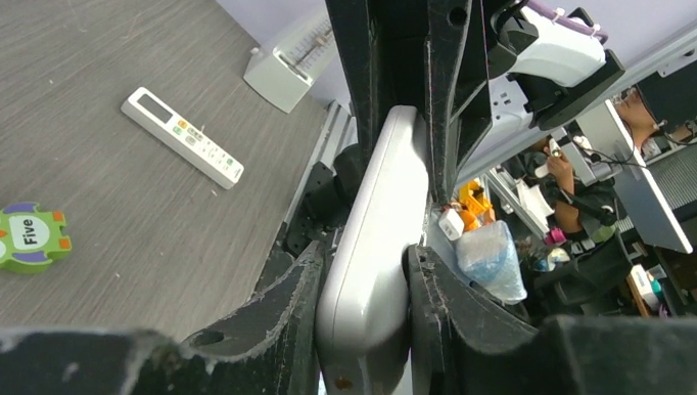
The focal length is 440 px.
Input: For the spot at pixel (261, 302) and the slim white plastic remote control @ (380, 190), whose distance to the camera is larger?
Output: Between the spot at pixel (261, 302) and the slim white plastic remote control @ (380, 190), the one lying at greater depth is the slim white plastic remote control @ (380, 190).
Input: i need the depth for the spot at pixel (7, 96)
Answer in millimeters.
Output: Measured from the camera, the spot at pixel (7, 96) is 422 mm away.
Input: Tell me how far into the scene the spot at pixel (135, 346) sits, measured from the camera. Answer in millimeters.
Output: Along the camera's viewing axis, the spot at pixel (135, 346) is 34 mm out.
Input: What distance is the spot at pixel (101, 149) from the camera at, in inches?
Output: The camera is separated from the spot at pixel (101, 149) by 18.3 in.
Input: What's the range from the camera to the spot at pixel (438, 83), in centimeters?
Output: From where the picture was taken, the spot at pixel (438, 83) is about 18.2 cm away.
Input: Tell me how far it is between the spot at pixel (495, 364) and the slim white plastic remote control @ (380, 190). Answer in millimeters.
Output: The vector from the spot at pixel (495, 364) to the slim white plastic remote control @ (380, 190) has a length of 103 mm.
